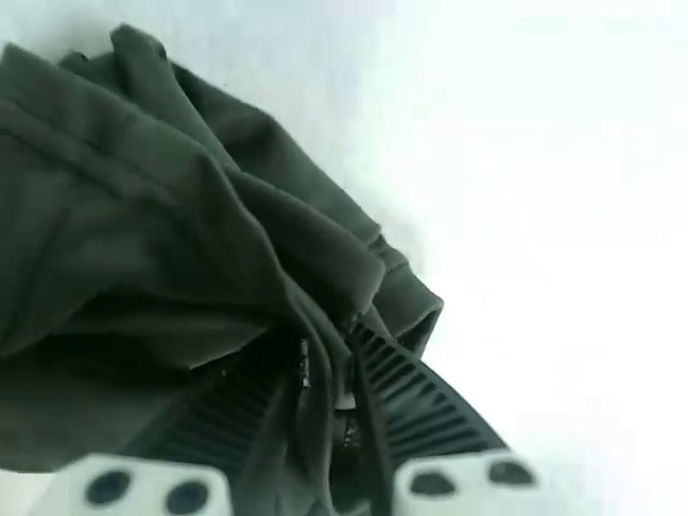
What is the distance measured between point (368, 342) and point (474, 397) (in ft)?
0.320

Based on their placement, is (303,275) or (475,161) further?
(475,161)

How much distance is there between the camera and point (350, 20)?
0.531ft

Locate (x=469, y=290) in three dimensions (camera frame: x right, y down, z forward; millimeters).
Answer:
(44, 13, 188)

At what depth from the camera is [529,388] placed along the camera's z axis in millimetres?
201

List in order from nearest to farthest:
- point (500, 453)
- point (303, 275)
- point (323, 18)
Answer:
point (500, 453)
point (303, 275)
point (323, 18)

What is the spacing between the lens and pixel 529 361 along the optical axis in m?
0.198

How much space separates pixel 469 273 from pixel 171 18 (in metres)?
0.135

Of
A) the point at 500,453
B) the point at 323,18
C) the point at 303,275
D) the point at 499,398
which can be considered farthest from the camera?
the point at 499,398

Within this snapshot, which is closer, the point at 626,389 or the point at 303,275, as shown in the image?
the point at 303,275

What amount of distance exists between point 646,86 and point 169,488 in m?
0.198

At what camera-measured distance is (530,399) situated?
0.664ft

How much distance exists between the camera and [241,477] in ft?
0.254

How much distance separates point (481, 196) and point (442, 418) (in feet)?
0.356

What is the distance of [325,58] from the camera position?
6.43 inches

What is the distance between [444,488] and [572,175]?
0.145 m

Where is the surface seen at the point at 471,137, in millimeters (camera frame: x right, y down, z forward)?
(42, -44, 175)

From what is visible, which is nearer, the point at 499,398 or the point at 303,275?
the point at 303,275

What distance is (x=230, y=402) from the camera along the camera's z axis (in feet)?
0.313

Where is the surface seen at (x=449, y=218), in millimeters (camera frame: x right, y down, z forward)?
(36, -15, 181)

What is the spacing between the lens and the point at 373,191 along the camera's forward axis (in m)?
0.175

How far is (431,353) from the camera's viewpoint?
19.2 centimetres

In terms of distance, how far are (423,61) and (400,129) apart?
24 millimetres
